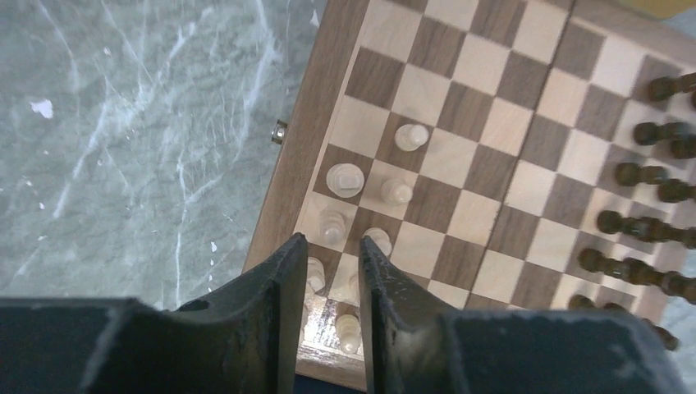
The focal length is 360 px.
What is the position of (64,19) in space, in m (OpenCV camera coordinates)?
(-0.175, -0.112, 0.217)

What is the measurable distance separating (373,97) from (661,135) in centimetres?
18.3

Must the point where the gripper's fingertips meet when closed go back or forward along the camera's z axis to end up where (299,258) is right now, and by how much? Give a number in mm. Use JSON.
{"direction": "back", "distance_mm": 28}

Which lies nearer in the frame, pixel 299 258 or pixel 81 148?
pixel 299 258

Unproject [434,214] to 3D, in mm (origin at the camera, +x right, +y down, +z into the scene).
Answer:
(56, 10, 225)

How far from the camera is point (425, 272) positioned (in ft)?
0.748

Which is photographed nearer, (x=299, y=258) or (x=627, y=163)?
(x=299, y=258)

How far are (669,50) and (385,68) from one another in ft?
0.623

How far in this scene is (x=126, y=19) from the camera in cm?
22.1

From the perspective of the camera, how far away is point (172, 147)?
231 millimetres

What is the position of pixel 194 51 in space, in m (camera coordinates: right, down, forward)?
(-0.098, -0.095, 0.226)

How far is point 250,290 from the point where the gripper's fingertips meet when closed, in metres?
0.065

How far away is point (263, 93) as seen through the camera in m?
0.233

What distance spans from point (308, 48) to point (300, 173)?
8.6 centimetres

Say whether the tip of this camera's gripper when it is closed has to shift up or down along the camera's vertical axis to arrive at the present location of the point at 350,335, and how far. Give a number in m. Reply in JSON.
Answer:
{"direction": "down", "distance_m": 0.066}

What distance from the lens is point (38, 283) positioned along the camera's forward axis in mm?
230

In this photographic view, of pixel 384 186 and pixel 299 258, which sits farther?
pixel 384 186

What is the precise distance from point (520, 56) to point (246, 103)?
0.178 m

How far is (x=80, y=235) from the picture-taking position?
0.755 ft

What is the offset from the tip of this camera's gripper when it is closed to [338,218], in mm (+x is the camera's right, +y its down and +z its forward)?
(1, -5, 71)

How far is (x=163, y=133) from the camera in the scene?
0.229 metres

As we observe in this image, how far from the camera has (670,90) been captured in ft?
0.724

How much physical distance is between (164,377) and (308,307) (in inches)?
7.45

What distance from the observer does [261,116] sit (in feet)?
0.769

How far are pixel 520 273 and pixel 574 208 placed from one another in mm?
56
